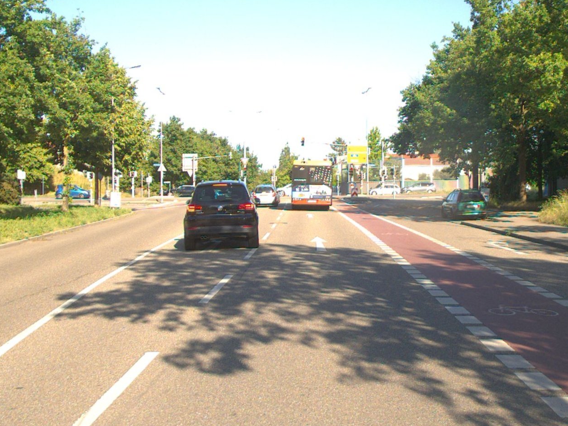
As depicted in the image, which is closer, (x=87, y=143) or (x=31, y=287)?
(x=31, y=287)

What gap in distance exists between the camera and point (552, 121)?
36487mm

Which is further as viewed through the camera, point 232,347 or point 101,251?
point 101,251

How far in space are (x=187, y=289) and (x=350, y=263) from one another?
15.4 ft

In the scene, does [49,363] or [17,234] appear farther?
[17,234]

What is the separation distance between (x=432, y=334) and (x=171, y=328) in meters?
2.83

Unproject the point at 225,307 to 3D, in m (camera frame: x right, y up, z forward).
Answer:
(-0.75, -1.16, 9.67)

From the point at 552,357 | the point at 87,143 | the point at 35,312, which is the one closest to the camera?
the point at 552,357

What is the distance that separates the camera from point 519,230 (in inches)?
959

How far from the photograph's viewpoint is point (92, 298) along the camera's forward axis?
10.9 m

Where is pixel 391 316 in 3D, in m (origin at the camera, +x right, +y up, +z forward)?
(1.31, -1.20, 8.88)

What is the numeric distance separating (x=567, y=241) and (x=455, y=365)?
14.7m

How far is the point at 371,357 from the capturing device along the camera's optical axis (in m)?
6.86

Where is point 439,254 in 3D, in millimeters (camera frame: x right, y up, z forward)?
(3654, -924, 17042)

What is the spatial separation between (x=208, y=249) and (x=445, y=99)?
28.7 m

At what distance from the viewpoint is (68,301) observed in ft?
35.2

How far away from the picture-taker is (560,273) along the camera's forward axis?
13.5m

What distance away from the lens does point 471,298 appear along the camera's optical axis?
34.3 feet

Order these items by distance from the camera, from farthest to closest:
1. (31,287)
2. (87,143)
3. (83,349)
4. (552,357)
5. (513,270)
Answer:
(87,143) > (513,270) > (31,287) > (83,349) > (552,357)

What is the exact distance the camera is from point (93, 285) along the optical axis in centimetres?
1243

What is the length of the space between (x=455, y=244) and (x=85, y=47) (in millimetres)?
25448

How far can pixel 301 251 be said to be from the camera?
1759cm

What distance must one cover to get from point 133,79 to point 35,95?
22.8 m
